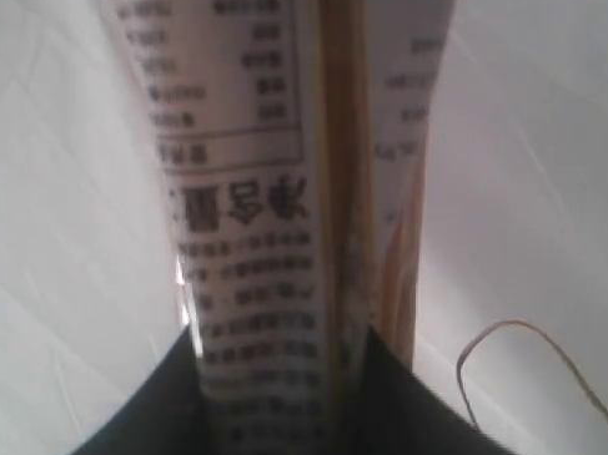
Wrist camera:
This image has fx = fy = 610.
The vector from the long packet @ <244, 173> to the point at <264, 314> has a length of 2cm.
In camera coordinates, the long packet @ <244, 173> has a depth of 7cm.
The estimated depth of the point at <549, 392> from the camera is 55cm.
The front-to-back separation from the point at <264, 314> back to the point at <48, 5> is 46cm.
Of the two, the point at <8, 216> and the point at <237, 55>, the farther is the point at <8, 216>.
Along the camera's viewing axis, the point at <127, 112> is 56cm out.
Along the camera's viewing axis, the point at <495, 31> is 50cm out.
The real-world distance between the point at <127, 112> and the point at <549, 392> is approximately 45cm.
